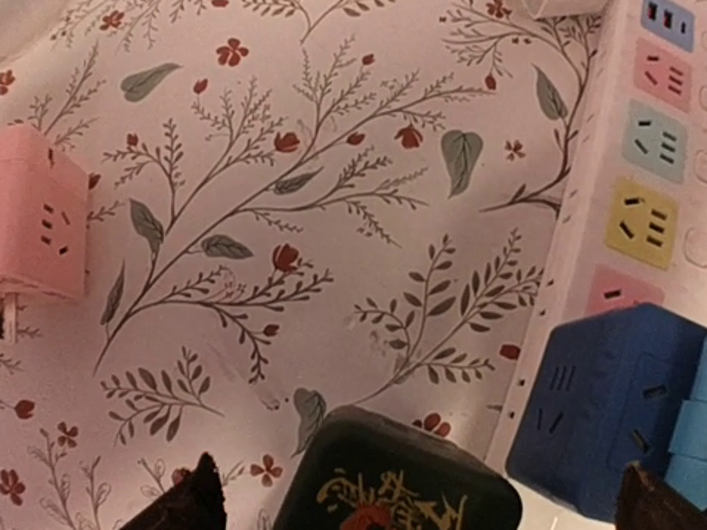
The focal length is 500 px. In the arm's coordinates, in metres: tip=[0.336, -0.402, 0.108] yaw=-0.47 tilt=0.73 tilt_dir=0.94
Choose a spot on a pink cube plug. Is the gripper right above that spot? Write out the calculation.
Pink cube plug: pixel (18, 191)
Going straight down, the gripper lands at: (411, 486)
Offset right in the image ≈ -0.139 m
Offset up in the image ≈ 0.082 m
Image right, in the arm's axes = (cos(yaw), sin(yaw)) = (cos(-0.47), sin(-0.47)) = (0.892, -0.453)
Image up, in the arm's axes = (-sin(yaw), cos(yaw)) = (0.453, 0.892)
Move = offset right * image right + offset up * image up = -0.139 * (0.892, -0.453) + 0.082 * (0.453, 0.892) = (-0.087, 0.136) m
Target = tip + move = (0.336, -0.402) + (-0.087, 0.136) = (0.249, -0.266) m
Distance to move = sqrt((-0.087)^2 + 0.136^2) = 0.161 m
Lined up (within 0.02 m)? 0.161 >= 0.02, so no
